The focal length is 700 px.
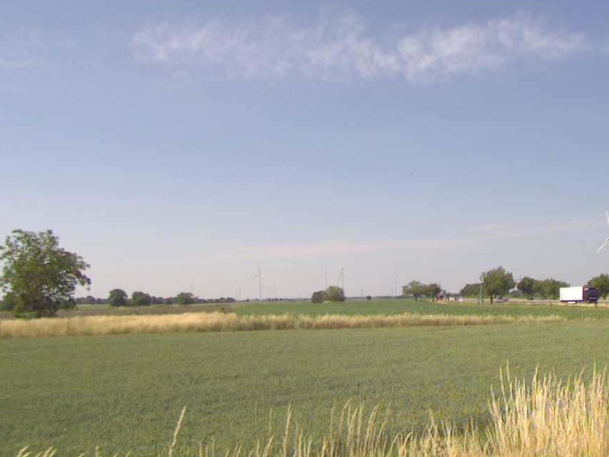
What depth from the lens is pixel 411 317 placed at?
62621 mm

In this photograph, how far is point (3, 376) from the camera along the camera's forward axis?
96.7ft

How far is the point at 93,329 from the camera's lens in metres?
57.8

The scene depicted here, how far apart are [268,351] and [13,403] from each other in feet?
54.5

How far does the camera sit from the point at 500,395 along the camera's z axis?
2107cm

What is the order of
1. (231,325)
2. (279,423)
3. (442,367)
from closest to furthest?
(279,423) → (442,367) → (231,325)

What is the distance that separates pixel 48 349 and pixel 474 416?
1201 inches

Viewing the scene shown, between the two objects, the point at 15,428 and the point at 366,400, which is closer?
the point at 15,428

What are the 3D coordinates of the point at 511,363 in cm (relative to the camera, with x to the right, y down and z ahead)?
(904, 564, 2977)

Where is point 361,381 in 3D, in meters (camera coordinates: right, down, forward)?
(2.09, 5.34, 24.99)

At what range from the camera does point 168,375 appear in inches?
1112

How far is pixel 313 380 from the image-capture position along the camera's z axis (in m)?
26.5

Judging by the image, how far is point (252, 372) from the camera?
28.8 metres

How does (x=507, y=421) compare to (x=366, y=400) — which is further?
(x=366, y=400)

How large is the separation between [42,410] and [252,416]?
6.59m

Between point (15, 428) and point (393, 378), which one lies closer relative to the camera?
point (15, 428)

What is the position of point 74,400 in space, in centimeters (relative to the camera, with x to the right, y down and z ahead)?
(-737, 534, 2284)

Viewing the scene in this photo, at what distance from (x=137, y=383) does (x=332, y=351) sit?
502 inches

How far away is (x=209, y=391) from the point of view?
2374 centimetres

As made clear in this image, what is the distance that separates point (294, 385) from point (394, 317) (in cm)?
3840

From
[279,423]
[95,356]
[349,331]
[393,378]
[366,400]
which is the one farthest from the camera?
[349,331]

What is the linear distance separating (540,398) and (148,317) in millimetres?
48441

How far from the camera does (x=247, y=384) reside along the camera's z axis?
989 inches
